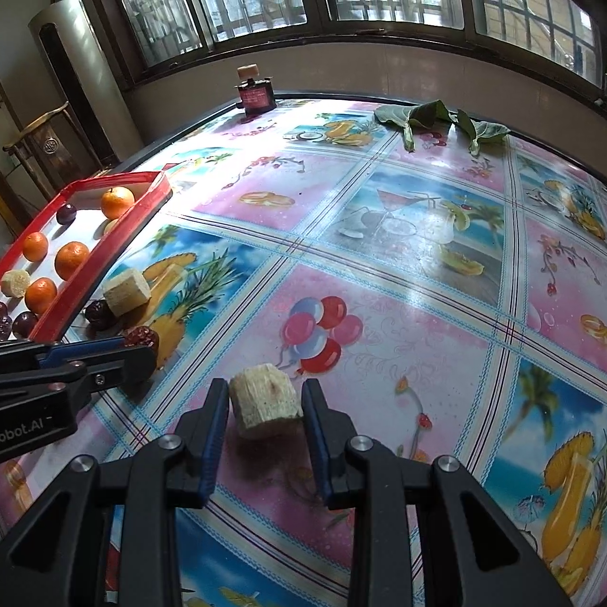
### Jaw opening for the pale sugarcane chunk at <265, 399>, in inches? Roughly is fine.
1 in

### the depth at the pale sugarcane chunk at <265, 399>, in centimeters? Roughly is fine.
11 cm

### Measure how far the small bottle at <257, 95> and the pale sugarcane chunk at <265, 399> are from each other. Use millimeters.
487 mm

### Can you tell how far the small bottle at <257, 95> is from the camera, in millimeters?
390 mm

